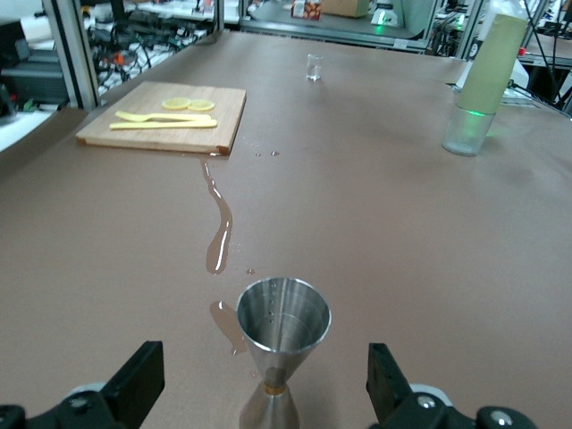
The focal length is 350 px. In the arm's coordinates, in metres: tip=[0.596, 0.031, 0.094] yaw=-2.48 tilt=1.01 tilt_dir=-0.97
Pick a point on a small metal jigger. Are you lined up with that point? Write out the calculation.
Small metal jigger: at (284, 317)
Where the gripper would land if lowered vertically: (267, 350)
Gap right in the picture ~ 0.010 m
Gap up in the picture ~ 0.028 m
Picture right, in the arm's axes = (cos(yaw), sin(yaw)) = (cos(-2.48), sin(-2.48)) = (-0.789, -0.614)
Picture up, in the arm's axes = (-sin(yaw), cos(yaw)) = (0.614, -0.789)
Move = gap right * picture right + gap up * picture up = 0.010 * (-0.789, -0.614) + 0.028 * (0.614, -0.789) = (0.009, -0.028) m
Target = tip + move = (0.596, 0.031) + (0.009, -0.028) = (0.605, 0.003) m
Length of the move = sqrt(0.009**2 + (-0.028)**2) = 0.029 m
Lined up (within 0.02 m)? 0.029 >= 0.02, so no
